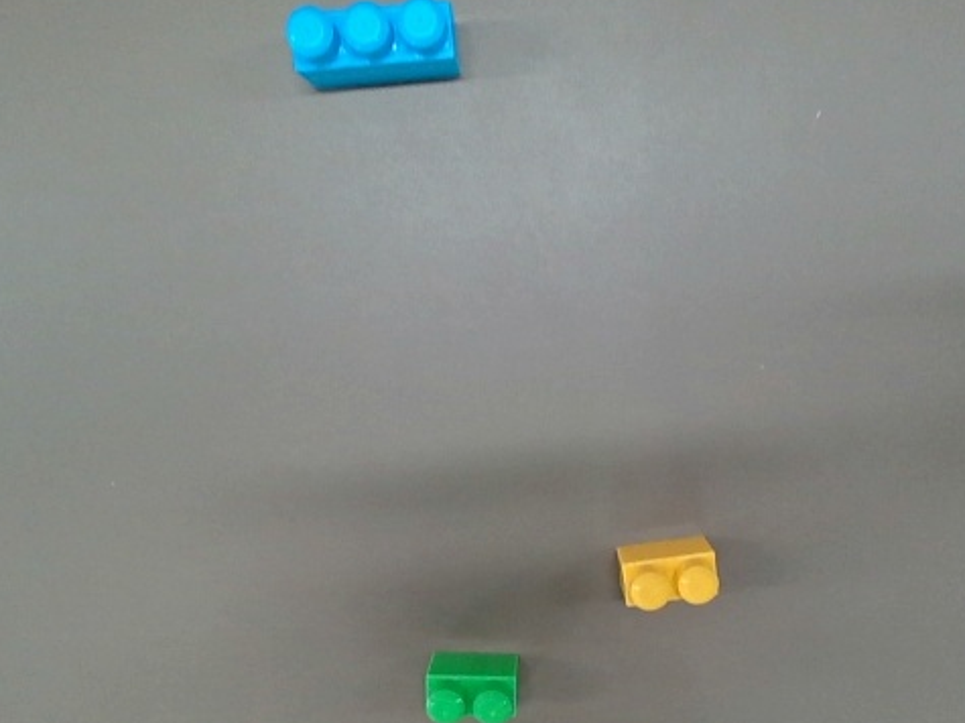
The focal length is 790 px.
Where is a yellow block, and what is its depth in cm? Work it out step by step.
Location: (667, 571)
Endpoints: (620, 579), (715, 568)
Span in pixels = sqrt((715 - 620)^2 + (579 - 568)^2) = 96 px
Physical span ≈ 6.2 cm
Depth = focal length * physical span / span in pixels = 790 * 6.2 / 96 = 51.0 cm
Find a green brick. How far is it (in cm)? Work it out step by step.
Location: (476, 685)
Endpoints: (425, 687), (516, 690)
Span in pixels = sqrt((516 - 425)^2 + (690 - 687)^2) = 91 px
Physical span ≈ 6.3 cm
Depth = focal length * physical span / span in pixels = 790 * 6.3 / 91 = 54.7 cm
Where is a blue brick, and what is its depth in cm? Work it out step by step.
Location: (368, 43)
Endpoints: (290, 50), (454, 35)
Span in pixels = sqrt((454 - 290)^2 + (50 - 35)^2) = 165 px
Physical span ≈ 9.4 cm
Depth = focal length * physical span / span in pixels = 790 * 9.4 / 165 = 45.0 cm
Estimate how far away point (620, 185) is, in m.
0.501
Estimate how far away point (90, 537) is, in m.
0.557
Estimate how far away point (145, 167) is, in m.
0.500
